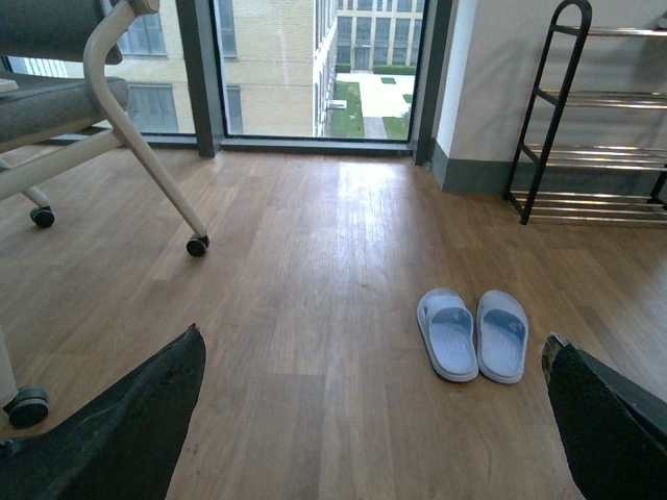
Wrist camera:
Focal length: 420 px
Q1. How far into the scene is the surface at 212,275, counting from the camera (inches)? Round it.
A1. approx. 38 inches

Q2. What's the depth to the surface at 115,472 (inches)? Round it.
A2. approx. 3 inches

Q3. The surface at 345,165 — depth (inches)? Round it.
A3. approx. 63 inches

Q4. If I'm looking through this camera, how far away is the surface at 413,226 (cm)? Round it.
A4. approx. 119 centimetres

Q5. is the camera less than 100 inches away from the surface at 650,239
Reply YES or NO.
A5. YES

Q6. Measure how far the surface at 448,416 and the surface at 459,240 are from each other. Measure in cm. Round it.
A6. approx. 58 centimetres

